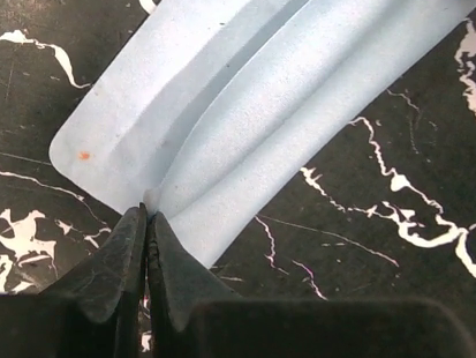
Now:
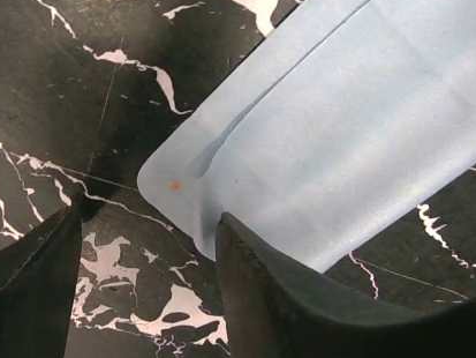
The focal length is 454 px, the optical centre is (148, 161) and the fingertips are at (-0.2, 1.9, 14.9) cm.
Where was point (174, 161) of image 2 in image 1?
[81, 132]
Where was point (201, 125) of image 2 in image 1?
[102, 96]
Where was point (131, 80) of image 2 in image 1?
[32, 58]
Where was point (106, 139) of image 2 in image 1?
[13, 116]
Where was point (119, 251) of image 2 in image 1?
[34, 225]
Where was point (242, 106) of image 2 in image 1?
[139, 76]
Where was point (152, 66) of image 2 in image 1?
[50, 44]
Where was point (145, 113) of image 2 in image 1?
[48, 89]
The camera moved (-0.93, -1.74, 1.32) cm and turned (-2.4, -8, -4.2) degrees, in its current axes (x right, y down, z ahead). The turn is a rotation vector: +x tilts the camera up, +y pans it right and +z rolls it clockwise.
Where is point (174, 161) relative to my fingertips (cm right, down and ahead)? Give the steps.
Match in image 1: (81, 132)
Lens distortion: small
Without the rotation = (81, 132) rotated by (2.4, 8, 4.2) degrees = (148, 111)
Parallax in y = 111 - 161 = -50 px
Pixels from centre = 111 - 161 = -50 px
Depth = (focal length · move down - pixels from centre · move ahead) / parallax = (454 · (-1.74) - (-50) · 1.32) / (-50) = (-789.96 - (-66)) / (-50) = -723.96 / (-50) = 14.5 cm
Right of the camera = (x - centre x) · depth / focal length = (174 - 148) · 14.5 / 454 = 0.8 cm
Down from the camera = (y - centre y) · depth / focal length = (161 - 161) · 14.5 / 454 = 0.0 cm
Offset = (right, down, depth) - fingertips = (0.8, 0.0, 14.5) - (-0.2, 1.9, 14.9) = (1.0, -1.9, -0.4) cm
If I closed now, would that point be between the fingertips? maybe
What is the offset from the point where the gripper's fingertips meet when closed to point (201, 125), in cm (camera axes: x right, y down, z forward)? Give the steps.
Match in image 1: (102, 96)
Lens distortion: small
Without the rotation = (102, 96) rotated by (2.4, 8, 4.2) degrees = (171, 76)
Parallax in y = 76 - 125 = -49 px
Pixels from centre = 76 - 161 = -85 px
Depth = (focal length · move down - pixels from centre · move ahead) / parallax = (454 · (-1.74) - (-85) · 1.32) / (-49) = (-789.96 - (-112.2)) / (-49) = -677.76 / (-49) = 13.8 cm
Right of the camera = (x - centre x) · depth / focal length = (201 - 148) · 13.8 / 454 = 1.6 cm
Down from the camera = (y - centre y) · depth / focal length = (125 - 161) · 13.8 / 454 = -1.1 cm
Offset = (right, down, depth) - fingertips = (1.6, -1.1, 13.8) - (-0.2, 1.9, 14.9) = (1.8, -3.0, -1.1) cm
If I closed now, would that point be between the fingertips? no
